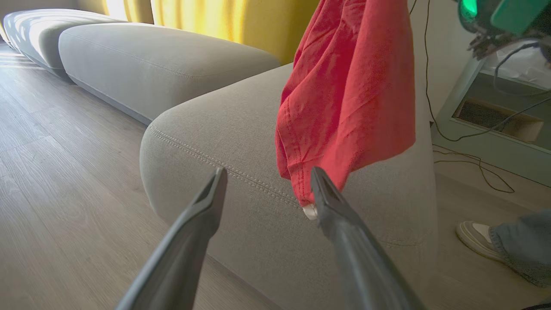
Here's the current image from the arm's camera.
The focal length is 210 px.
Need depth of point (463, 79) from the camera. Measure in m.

1.081 meters

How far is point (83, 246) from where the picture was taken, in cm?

52.4 centimeters

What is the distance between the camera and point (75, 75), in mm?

1092 millimeters

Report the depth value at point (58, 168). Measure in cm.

73.0 centimeters

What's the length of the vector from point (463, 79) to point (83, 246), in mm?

1729 millimeters

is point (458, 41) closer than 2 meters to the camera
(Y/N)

Y

